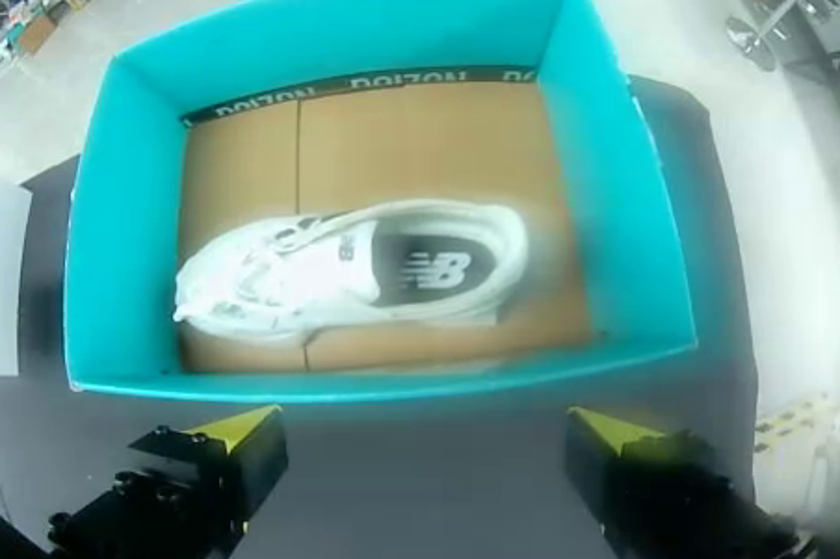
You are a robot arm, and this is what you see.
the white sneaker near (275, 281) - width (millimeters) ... 70
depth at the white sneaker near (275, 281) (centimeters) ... 25.0
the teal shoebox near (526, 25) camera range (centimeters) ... 28.3
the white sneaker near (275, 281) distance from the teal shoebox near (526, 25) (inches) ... 11.4
